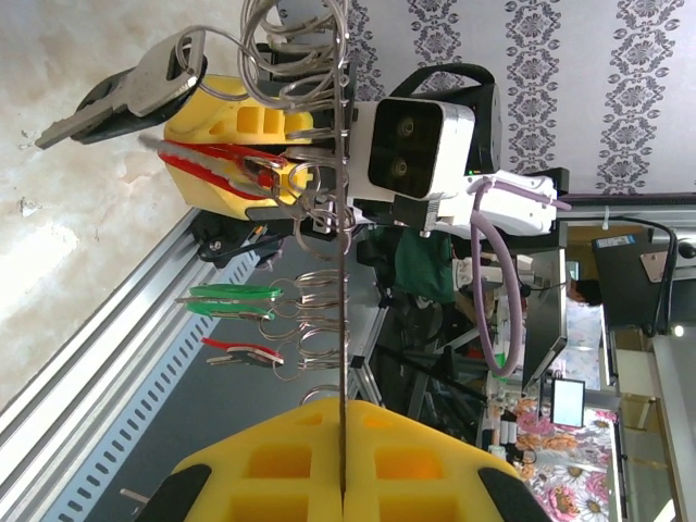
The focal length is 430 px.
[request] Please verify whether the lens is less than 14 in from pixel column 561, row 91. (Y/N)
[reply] N.
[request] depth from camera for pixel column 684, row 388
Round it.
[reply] Looks like 167 in.
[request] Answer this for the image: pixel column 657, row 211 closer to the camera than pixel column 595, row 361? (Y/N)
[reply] Y.
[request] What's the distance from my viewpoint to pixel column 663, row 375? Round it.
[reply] I'd estimate 173 in.
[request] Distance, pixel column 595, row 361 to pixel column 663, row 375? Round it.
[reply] Approximately 60 in.
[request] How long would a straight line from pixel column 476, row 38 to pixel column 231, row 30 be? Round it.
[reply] That's roughly 14 in.
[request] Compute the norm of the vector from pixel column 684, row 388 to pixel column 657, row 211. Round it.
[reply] Roughly 189 in.
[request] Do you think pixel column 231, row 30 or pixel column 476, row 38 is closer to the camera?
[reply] That's pixel column 231, row 30.
